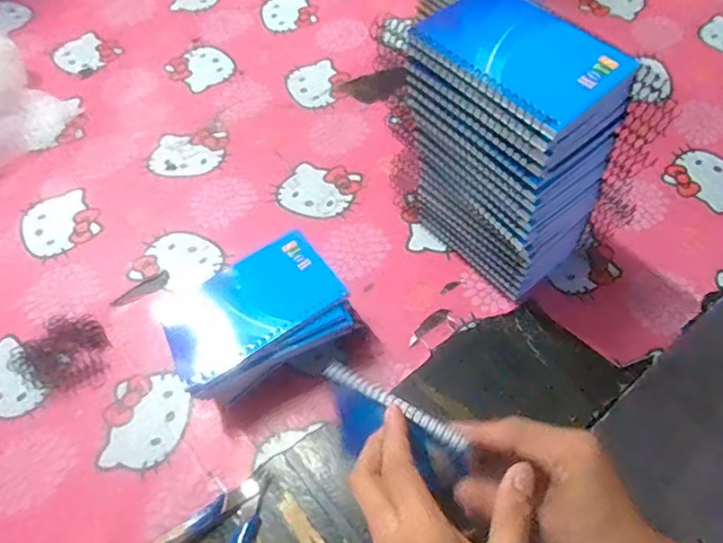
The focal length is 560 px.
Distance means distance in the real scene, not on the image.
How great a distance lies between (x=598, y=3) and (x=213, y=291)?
638 millimetres

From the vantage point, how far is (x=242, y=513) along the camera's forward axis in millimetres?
439

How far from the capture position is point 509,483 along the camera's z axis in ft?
1.019

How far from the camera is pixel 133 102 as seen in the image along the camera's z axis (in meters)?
0.720

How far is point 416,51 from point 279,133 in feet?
1.015

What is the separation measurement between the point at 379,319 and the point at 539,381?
154mm

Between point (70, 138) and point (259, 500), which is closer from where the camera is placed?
point (259, 500)

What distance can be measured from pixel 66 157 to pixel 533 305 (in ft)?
1.791

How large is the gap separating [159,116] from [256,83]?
0.394 feet

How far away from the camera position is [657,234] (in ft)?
1.739

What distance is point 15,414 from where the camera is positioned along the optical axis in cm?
51.4

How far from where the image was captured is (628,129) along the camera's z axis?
0.379 m

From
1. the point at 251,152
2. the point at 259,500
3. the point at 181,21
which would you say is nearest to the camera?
the point at 259,500

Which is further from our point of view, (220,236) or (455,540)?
(220,236)

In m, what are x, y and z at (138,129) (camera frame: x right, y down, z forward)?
(-0.254, -0.163, 0.694)

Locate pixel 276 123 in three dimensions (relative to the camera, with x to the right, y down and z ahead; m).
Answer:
(-0.095, -0.171, 0.675)

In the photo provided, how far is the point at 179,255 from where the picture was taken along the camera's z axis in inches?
23.06

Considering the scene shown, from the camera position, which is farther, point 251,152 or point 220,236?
point 251,152

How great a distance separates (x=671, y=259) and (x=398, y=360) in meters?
0.285

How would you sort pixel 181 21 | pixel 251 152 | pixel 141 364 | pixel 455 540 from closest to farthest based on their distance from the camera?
pixel 455 540
pixel 141 364
pixel 251 152
pixel 181 21

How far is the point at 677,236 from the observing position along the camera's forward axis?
529 millimetres

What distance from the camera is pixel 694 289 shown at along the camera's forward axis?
493 millimetres

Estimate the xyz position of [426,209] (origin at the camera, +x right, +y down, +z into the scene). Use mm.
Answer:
(65, -59, 540)
